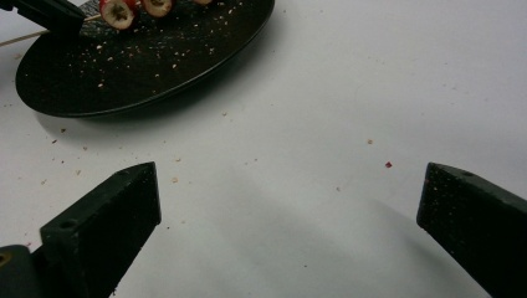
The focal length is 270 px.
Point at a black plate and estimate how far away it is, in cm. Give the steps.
Location: (101, 73)
Opposite edges: (16, 87), (260, 29)
Apparent size = sqrt((260 - 16)^2 + (87 - 29)^2) = 251 px
Physical size: about 17.8 cm
Depth = focal length * physical size / apparent size = 270 * 17.8 / 251 = 19.1 cm
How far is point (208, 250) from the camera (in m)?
0.118
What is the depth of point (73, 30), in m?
0.239
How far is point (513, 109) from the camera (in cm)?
13.0
